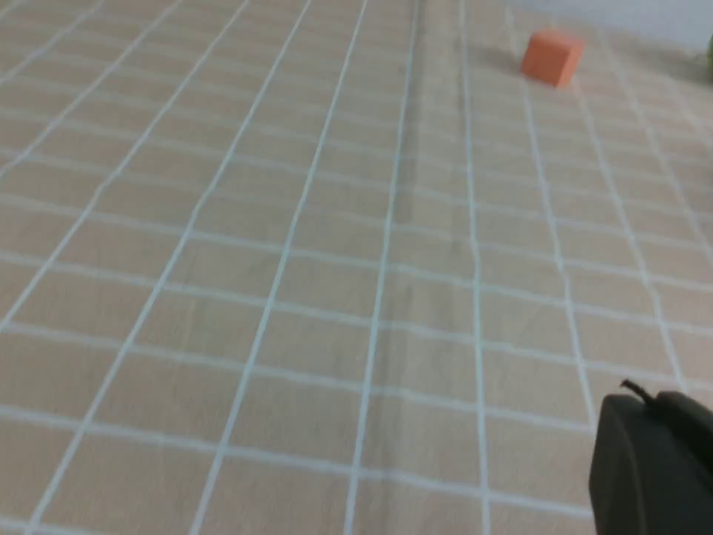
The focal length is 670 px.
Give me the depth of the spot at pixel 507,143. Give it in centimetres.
Around 41.3 cm
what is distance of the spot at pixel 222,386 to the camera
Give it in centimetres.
Around 24.7 cm
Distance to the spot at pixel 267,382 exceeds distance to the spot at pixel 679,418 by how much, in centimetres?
Around 15.2 cm
